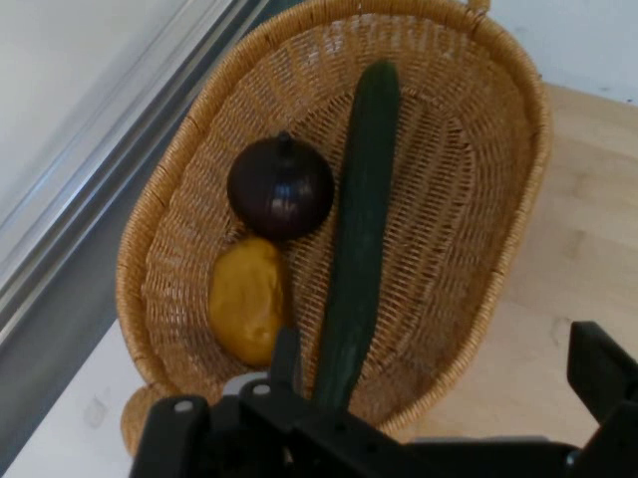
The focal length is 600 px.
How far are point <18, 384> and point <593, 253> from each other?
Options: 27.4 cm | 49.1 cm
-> 49.1 cm
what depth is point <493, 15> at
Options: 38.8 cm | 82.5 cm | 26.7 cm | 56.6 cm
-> 56.6 cm
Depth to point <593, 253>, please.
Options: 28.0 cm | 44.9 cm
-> 44.9 cm
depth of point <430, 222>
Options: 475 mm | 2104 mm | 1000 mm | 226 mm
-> 475 mm
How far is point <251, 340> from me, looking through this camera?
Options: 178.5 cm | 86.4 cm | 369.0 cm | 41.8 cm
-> 41.8 cm
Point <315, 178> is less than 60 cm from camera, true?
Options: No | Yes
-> Yes
